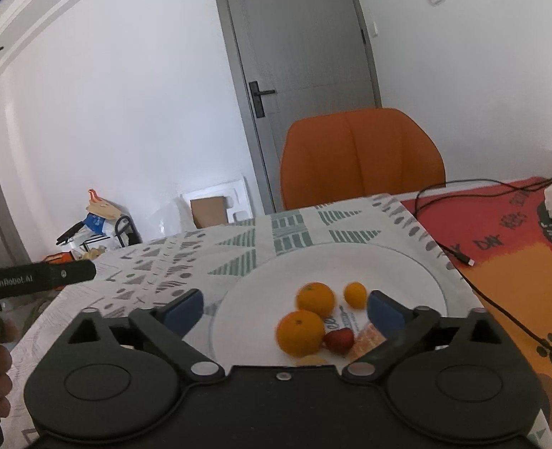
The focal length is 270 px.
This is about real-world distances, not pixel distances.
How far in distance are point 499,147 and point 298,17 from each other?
1372 millimetres

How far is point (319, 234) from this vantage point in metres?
0.405

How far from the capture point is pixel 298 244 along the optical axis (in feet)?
1.288

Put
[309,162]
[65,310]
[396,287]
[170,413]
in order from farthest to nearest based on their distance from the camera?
[309,162], [65,310], [396,287], [170,413]

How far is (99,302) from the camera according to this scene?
14.11 inches

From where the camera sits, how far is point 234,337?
0.224m

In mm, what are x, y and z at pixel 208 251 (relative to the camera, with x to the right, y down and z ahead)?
(-114, 45, 440)

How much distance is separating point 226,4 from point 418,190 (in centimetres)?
158.2

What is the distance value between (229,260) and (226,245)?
55 millimetres

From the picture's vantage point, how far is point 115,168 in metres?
1.676

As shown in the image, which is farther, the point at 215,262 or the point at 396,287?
the point at 215,262

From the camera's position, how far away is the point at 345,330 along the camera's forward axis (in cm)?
20.4

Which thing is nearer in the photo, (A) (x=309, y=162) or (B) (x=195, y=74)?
(A) (x=309, y=162)

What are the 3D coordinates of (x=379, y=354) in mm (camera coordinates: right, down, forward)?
(27, 34, 60)

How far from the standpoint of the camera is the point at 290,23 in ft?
4.293

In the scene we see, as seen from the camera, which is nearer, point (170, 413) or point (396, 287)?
point (170, 413)

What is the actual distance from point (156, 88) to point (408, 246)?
1.760m

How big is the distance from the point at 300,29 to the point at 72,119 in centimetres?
177.1

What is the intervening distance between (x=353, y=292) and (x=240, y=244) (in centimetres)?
23.5

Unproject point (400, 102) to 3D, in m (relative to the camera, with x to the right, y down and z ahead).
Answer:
(0.683, -0.680, 1.256)

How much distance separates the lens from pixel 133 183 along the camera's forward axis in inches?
67.97

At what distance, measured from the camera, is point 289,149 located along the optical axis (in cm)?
70.2

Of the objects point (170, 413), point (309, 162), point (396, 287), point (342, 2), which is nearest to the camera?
point (170, 413)
